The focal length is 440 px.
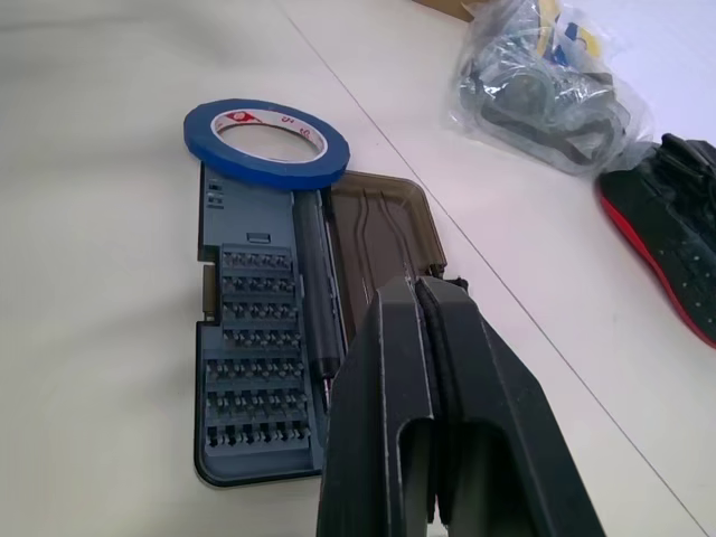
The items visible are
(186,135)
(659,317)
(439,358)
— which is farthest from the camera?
(659,317)

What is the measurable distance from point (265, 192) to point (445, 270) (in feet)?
0.478

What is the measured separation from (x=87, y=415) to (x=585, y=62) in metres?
0.505

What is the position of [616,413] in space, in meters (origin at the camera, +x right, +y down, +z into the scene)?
(0.190, 0.104, 0.314)

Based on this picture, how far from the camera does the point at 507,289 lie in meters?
0.348

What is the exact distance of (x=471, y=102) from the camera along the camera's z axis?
0.439 meters

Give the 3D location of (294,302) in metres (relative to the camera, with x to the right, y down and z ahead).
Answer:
(-0.030, 0.018, 0.235)

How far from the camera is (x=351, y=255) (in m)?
0.282

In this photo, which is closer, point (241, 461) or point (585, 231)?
point (241, 461)

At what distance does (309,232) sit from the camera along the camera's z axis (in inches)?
10.28

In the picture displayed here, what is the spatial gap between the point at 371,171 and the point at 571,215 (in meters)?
0.231

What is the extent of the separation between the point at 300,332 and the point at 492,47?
1.233 feet

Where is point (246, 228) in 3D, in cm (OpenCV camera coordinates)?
(-6.0, -2.2, 25.2)

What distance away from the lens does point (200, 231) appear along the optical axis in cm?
24.6

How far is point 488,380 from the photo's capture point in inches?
2.42

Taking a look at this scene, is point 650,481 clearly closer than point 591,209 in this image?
Yes

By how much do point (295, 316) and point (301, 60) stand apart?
303mm

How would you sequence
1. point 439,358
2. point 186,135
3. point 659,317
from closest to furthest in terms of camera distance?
point 439,358 < point 186,135 < point 659,317

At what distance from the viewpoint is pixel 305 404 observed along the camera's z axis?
20.8 cm

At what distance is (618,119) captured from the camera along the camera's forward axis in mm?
432

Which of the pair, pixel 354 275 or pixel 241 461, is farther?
pixel 354 275

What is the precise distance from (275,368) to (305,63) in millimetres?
331

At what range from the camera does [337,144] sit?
1.017ft
